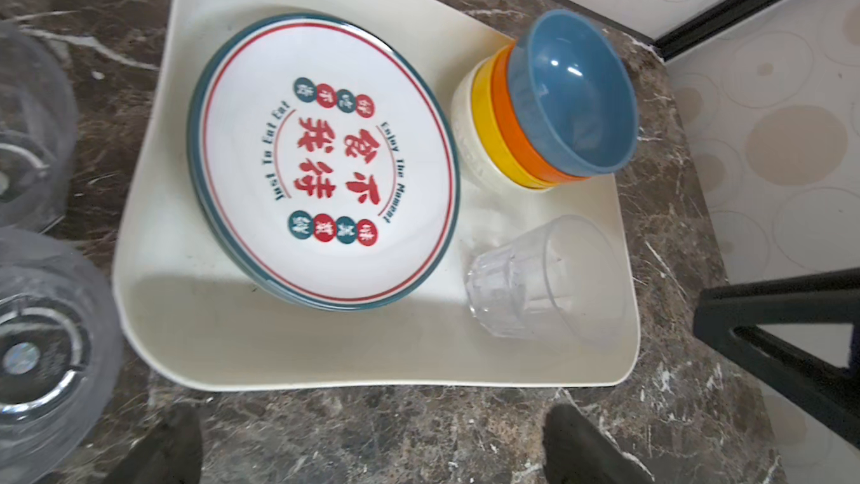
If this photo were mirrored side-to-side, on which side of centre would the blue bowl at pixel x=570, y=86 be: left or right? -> left
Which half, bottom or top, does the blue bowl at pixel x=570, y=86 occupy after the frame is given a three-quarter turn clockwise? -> top
